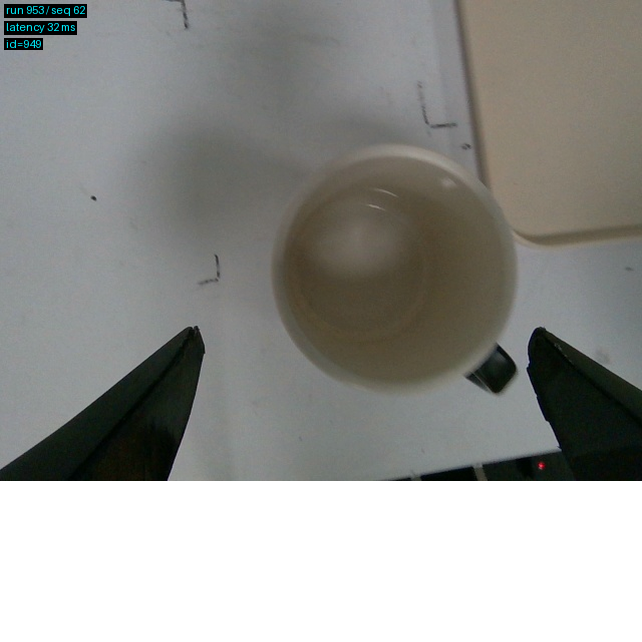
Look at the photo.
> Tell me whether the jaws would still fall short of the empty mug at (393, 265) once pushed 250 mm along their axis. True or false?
false
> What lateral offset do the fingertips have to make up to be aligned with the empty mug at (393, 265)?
34 mm to the right
